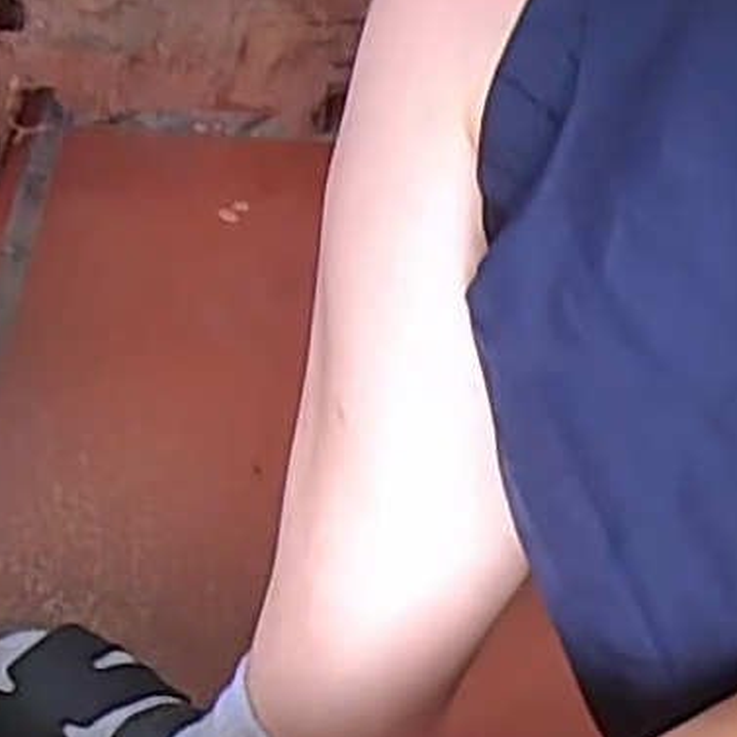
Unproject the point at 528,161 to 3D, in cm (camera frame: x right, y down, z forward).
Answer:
(4.1, -5.4, 32.0)

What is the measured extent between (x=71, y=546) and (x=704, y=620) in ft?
1.256

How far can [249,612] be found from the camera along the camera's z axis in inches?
25.26

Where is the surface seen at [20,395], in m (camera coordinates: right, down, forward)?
(-0.197, 0.016, 0.680)

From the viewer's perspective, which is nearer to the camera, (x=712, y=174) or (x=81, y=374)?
(x=712, y=174)

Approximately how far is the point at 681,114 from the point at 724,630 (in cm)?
13.8

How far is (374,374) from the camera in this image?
0.376 metres

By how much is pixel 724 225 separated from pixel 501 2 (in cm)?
8.2

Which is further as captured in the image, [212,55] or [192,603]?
[212,55]

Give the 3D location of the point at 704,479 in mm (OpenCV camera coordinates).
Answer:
(88, 29, 332)

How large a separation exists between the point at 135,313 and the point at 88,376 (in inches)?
1.93

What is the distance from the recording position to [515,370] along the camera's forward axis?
32.6 centimetres

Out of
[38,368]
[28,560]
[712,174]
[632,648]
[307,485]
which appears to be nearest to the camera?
[712,174]

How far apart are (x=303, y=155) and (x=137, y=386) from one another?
18.6cm

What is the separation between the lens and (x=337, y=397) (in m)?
0.389

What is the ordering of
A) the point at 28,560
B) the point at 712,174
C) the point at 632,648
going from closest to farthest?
the point at 712,174 < the point at 632,648 < the point at 28,560

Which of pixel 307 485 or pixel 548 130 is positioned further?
pixel 307 485

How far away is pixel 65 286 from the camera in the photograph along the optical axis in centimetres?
71.6

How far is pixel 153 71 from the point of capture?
27.57 inches

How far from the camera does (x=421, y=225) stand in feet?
1.155

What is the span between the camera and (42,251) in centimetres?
72.5

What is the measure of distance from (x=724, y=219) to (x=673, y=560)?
93 mm

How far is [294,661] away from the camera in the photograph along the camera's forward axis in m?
0.425
